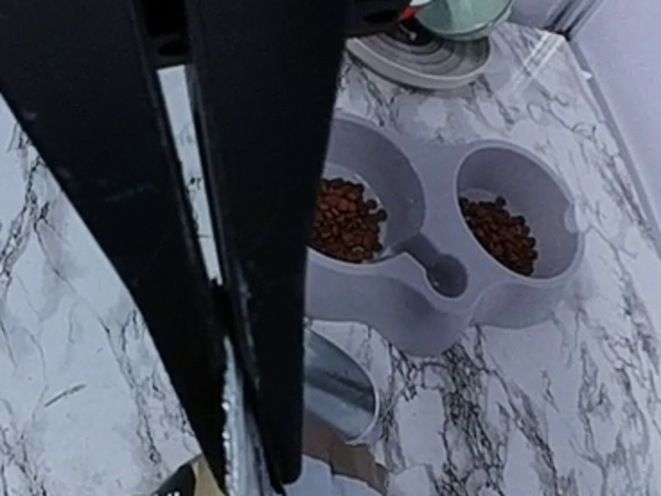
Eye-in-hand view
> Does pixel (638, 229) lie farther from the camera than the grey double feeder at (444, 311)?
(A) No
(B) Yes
B
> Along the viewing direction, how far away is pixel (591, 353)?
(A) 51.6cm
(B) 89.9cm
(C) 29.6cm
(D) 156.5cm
A
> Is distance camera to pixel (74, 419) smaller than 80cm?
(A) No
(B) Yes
B
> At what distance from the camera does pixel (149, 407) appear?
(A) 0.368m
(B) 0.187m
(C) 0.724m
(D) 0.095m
A
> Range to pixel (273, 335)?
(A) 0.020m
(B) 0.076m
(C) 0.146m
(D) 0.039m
B
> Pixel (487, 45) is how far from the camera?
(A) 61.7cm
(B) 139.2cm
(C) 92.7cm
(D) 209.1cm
A
